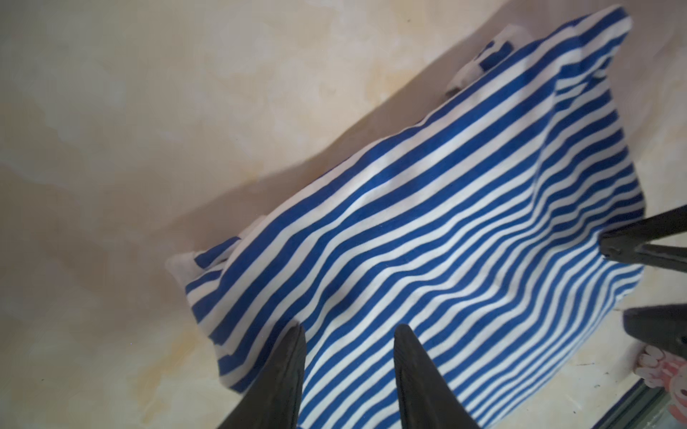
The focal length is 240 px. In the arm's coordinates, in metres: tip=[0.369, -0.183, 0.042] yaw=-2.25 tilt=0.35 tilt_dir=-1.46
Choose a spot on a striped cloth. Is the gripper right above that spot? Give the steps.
Striped cloth: at (442, 236)
Spot straight below the gripper: (337, 318)
Offset right in the image: about 0.048 m
Offset up in the image: about 0.034 m
Image right, in the arm's axes = (cos(yaw), sin(yaw)) = (cos(-2.25), sin(-2.25)) = (-0.628, -0.778)
Image up, in the arm's axes = (-sin(yaw), cos(yaw)) = (0.778, -0.628)
Move = offset right * image right + offset up * image up = 0.048 * (-0.628, -0.778) + 0.034 * (0.778, -0.628) = (-0.004, -0.059) m
New position = tip + move = (0.369, -0.183) + (-0.004, -0.059) = (0.365, -0.242) m
Distance to move = sqrt((-0.004)^2 + (-0.059)^2) = 0.059 m
Lined up (within 0.02 m)? 0.059 >= 0.02, so no
